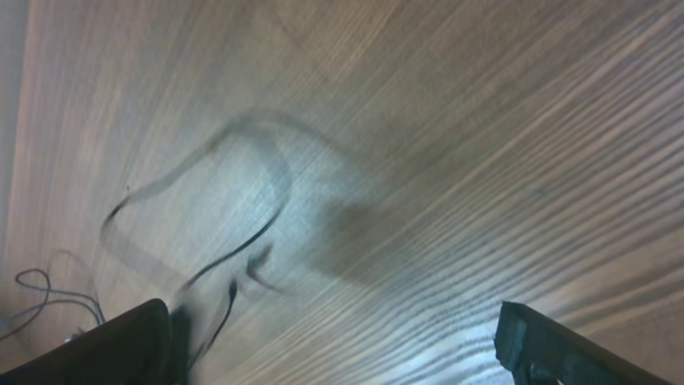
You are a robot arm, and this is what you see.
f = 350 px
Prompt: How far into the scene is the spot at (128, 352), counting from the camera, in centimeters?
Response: Its depth is about 7.6 centimeters.

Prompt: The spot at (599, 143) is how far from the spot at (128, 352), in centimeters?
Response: Roughly 26.0 centimeters.

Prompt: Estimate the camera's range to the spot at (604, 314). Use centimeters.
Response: Looks like 24.6 centimeters.

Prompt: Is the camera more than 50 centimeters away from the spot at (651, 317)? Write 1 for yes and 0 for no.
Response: 0

